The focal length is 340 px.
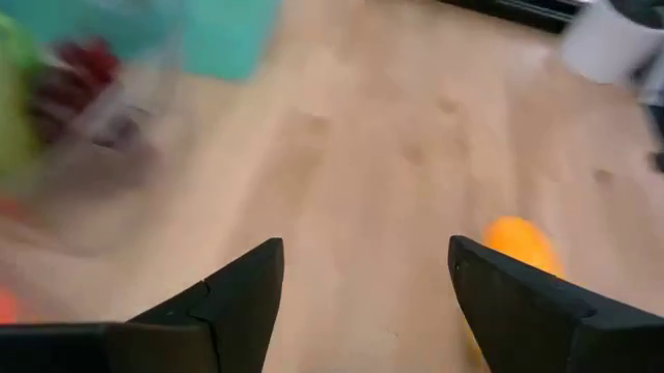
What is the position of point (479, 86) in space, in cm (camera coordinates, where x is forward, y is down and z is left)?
(38.6, -12.0, -16.8)

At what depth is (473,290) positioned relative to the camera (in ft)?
0.29

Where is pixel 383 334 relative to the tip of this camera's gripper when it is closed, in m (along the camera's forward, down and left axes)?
(0.121, 0.080, -0.023)

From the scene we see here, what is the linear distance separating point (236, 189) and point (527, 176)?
273 mm

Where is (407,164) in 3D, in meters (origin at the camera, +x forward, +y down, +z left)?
(0.311, -0.024, -0.067)

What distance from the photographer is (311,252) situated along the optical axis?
0.834ft

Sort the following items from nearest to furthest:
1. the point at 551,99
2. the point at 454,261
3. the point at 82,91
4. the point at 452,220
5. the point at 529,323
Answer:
1. the point at 529,323
2. the point at 454,261
3. the point at 82,91
4. the point at 452,220
5. the point at 551,99

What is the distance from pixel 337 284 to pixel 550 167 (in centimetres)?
25.1

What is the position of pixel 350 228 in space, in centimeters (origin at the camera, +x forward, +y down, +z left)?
(26.9, 3.0, -1.2)

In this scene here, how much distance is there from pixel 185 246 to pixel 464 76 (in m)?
0.35

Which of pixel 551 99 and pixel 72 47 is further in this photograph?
pixel 551 99

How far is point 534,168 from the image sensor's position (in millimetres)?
332

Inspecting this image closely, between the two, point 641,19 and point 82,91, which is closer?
point 82,91

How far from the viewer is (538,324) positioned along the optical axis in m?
0.07

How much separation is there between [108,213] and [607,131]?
1.650 feet

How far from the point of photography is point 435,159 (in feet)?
1.05

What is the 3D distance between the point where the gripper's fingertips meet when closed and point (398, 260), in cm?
16.0

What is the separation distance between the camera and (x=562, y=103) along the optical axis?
39.4 centimetres

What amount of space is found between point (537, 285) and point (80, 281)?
262 mm

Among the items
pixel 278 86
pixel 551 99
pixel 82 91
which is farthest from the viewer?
pixel 551 99

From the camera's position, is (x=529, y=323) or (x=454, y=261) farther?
(x=454, y=261)

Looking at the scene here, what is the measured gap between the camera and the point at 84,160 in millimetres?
265

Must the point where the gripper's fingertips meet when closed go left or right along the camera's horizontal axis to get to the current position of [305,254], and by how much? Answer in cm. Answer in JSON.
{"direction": "left", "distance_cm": 3.2}

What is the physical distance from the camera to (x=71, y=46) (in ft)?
0.81

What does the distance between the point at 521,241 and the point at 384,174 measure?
4.75 inches

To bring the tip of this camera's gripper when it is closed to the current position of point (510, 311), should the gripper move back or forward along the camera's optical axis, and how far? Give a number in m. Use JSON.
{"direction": "back", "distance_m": 0.036}

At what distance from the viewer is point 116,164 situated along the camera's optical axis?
10.49 inches
